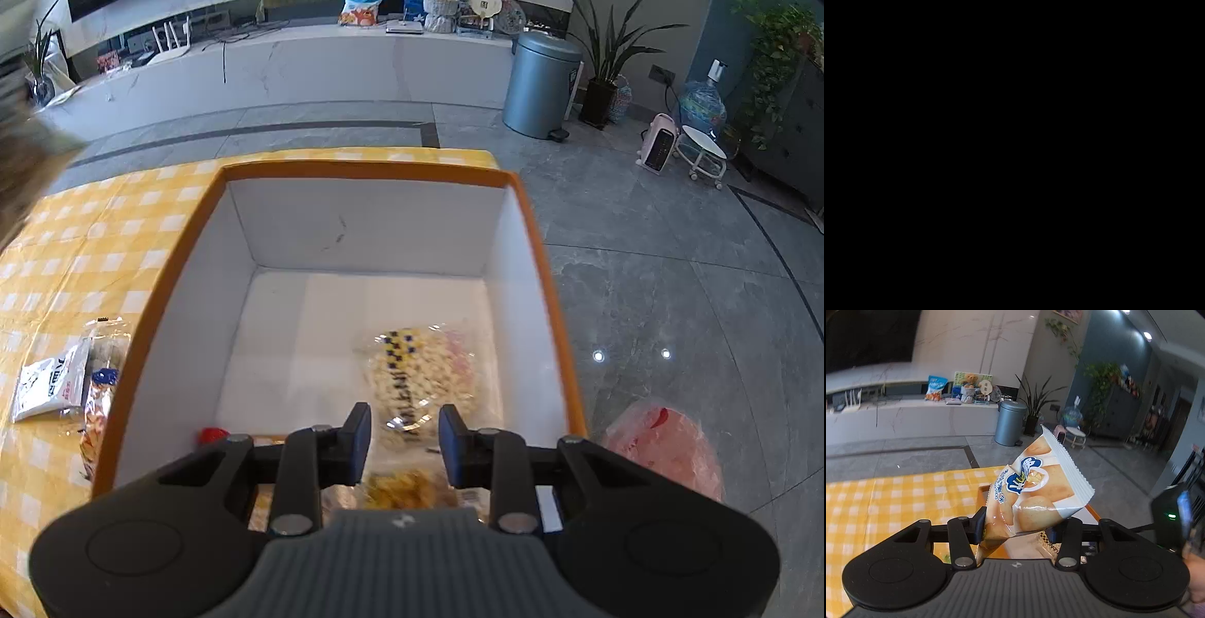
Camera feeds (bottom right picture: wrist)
How far into the scene is the point at 1079,446, counting from the camera (metres)?

2.12

I want the one farther from the camera, the biscuit bag seen at 1035,492 or the point at 1155,451.

point at 1155,451

For this image, determine the depth of the point at 1135,430. [metres]

3.25

Depth comparison between the point at 1022,363 and the point at 1117,347: which is farther?

point at 1117,347

distance camera the point at 957,331
[metres]

1.21

Work out how far the point at 914,446 is from the camera's viewpoint. [metres]

1.30

